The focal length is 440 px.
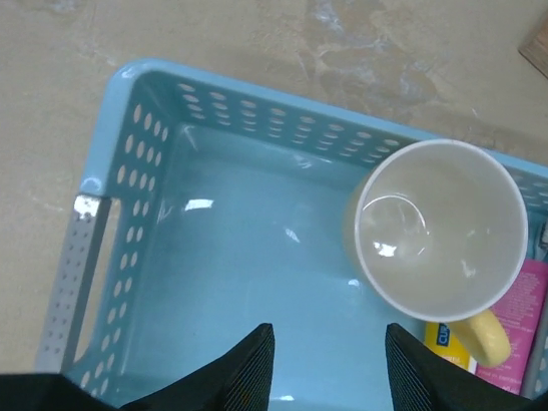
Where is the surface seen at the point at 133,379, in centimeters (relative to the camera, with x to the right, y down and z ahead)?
(-8.5, 10.7, 27.8)

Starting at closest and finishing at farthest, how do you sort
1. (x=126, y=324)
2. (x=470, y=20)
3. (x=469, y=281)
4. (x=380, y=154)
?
(x=469, y=281)
(x=380, y=154)
(x=126, y=324)
(x=470, y=20)

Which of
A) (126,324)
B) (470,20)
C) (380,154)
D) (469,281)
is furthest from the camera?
(470,20)

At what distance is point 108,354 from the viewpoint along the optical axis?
0.252 meters

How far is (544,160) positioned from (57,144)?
0.326m

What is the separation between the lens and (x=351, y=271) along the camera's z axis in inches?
11.17

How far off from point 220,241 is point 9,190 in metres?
0.127

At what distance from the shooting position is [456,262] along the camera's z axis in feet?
0.712

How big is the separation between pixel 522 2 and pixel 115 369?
36.8cm

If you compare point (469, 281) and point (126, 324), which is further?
point (126, 324)

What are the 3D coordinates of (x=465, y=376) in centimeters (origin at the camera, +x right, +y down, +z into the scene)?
(4.0, 3.6, 8.5)

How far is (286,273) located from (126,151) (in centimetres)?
12.3

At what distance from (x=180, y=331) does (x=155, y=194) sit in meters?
0.086

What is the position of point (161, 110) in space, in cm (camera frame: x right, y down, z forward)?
(-5.9, -5.0, 24.5)

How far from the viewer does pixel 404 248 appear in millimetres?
281

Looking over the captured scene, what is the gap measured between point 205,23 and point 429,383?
0.879ft

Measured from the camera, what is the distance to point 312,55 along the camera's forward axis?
11.46 inches

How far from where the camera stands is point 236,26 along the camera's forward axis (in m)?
0.290

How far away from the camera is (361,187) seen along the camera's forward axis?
0.191m

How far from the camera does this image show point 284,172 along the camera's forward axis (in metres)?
0.284

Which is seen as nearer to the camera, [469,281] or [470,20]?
[469,281]

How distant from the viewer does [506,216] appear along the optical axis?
0.189 meters

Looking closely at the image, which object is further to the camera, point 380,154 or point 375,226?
point 375,226
